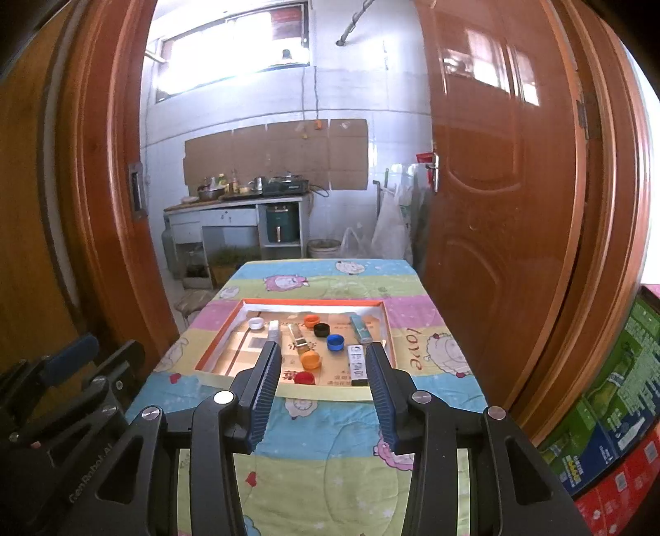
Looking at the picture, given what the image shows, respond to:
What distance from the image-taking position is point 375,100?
1789mm

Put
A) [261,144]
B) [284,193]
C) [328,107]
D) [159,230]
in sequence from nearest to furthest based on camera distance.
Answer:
[284,193], [328,107], [261,144], [159,230]

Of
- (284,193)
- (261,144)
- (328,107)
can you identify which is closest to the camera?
(284,193)

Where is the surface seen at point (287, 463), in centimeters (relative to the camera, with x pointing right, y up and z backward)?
(-4.3, -20.7, -23.7)

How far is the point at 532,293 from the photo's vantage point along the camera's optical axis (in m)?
0.461

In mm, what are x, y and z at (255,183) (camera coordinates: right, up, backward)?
(-617, 876, -2089)

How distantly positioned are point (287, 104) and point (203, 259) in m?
1.577

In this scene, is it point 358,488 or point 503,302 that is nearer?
point 358,488

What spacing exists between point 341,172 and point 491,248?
67.70 inches

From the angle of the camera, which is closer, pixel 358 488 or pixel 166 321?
pixel 358 488

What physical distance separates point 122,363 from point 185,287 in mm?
2340

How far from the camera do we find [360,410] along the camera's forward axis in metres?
0.304

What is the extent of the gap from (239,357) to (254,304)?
15.2 cm

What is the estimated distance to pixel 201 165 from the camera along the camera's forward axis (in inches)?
82.36

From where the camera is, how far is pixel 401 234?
154.3cm

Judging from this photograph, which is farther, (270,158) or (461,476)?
(270,158)

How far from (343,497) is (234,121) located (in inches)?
101.42

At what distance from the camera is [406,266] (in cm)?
75.3

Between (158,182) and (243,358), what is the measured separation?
8.904ft

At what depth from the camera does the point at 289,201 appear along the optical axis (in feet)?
6.065

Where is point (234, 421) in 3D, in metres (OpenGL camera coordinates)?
(-0.030, -0.045, -0.070)

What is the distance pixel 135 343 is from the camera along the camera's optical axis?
11.9 cm

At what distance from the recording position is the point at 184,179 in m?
2.151
